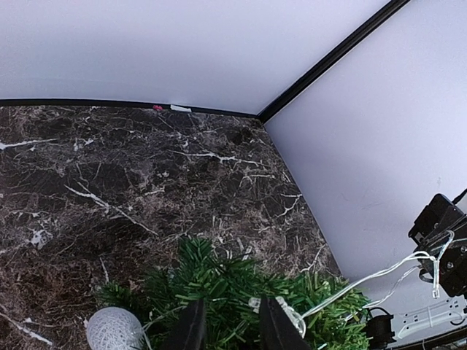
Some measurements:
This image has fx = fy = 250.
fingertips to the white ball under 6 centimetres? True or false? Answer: false
